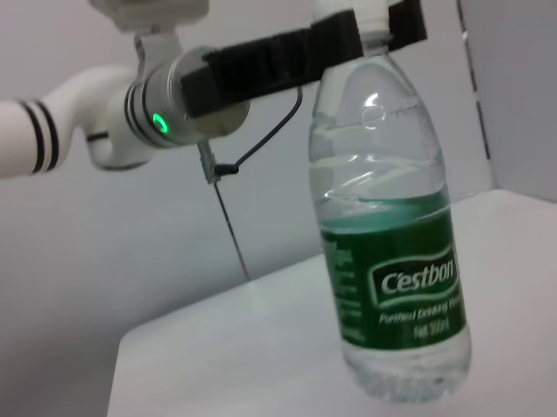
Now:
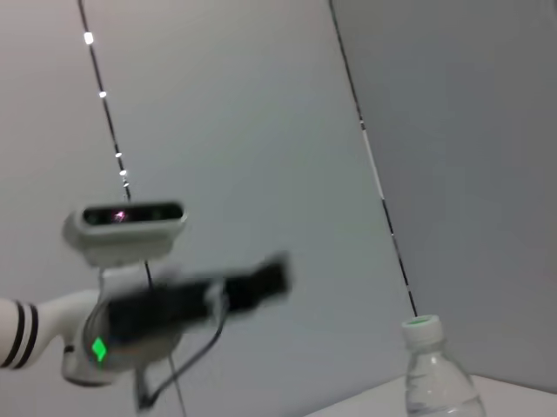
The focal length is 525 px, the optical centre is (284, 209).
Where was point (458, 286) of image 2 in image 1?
[539, 103]
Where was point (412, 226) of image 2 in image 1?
[490, 30]
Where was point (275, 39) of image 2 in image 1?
out of view
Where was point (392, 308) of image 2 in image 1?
[457, 129]
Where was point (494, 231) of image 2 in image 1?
out of view
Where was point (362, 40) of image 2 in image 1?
out of view
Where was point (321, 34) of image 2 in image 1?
out of view
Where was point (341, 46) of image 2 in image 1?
out of view
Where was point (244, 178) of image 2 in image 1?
out of view
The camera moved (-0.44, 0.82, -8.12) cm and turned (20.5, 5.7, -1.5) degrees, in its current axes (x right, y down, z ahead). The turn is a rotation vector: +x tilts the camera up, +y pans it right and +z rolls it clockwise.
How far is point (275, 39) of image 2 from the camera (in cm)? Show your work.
Same point in image 1: out of view, so can't triangulate
Depth by eye ≈ 88.5 cm
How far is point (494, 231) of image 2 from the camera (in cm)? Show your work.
Same point in image 1: out of view, so can't triangulate
Depth by eye ≈ 67.7 cm
